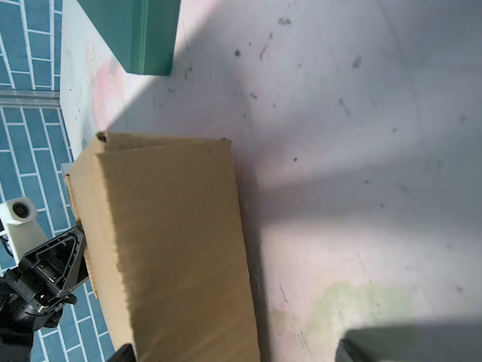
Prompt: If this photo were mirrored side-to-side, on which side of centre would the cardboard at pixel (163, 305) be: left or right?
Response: Right

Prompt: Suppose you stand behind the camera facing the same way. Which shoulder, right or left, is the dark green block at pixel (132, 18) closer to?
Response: Left

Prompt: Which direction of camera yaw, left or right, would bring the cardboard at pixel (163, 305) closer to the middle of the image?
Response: Left

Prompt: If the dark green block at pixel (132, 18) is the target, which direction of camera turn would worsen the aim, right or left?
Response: Right

